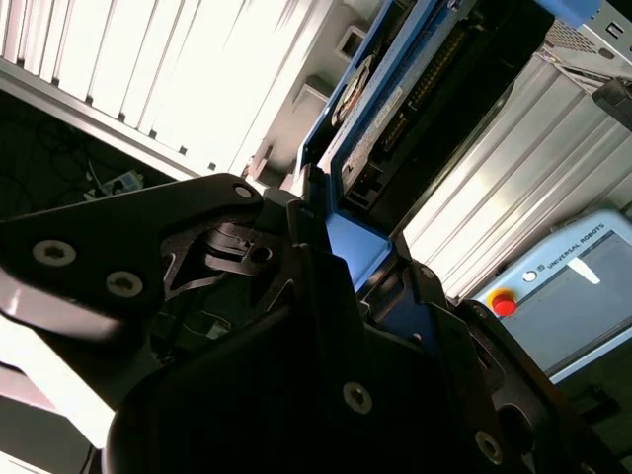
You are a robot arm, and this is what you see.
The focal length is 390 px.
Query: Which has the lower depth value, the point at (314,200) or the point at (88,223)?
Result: the point at (88,223)
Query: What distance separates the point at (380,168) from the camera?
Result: around 131 mm
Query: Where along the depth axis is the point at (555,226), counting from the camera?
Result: around 500 mm
